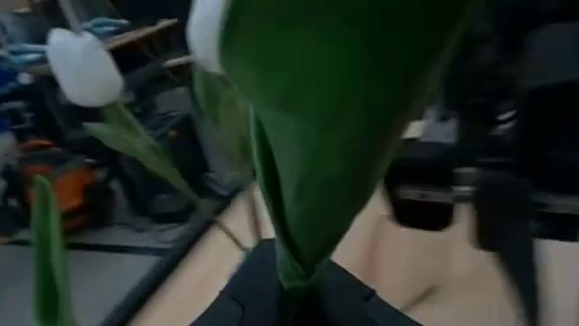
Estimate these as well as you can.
camera to the white tulip at (82, 64) distance pls
a) 24.3 centimeters
b) 180.7 centimeters
c) 92.6 centimeters
d) 47.5 centimeters
a
What width must the gripper clear to close on the white tulip at (82, 64)?
a) 1.0 centimeters
b) 0.5 centimeters
c) 1.8 centimeters
d) 3.3 centimeters
d
From the image, estimate how long the white tulip at (82, 64) really is.
a) 2.9 centimeters
b) 4.8 centimeters
b
